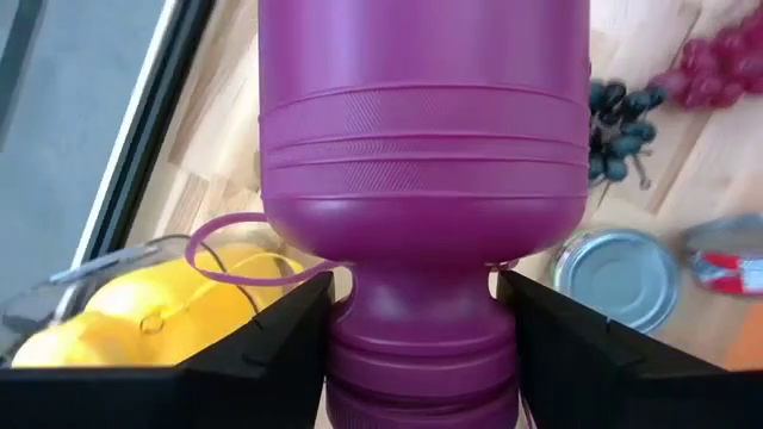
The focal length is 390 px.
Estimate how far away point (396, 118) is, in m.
0.070
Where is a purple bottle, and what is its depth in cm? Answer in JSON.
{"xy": [425, 117], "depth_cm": 7.0}
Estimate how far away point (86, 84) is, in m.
1.217
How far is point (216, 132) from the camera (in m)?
0.335
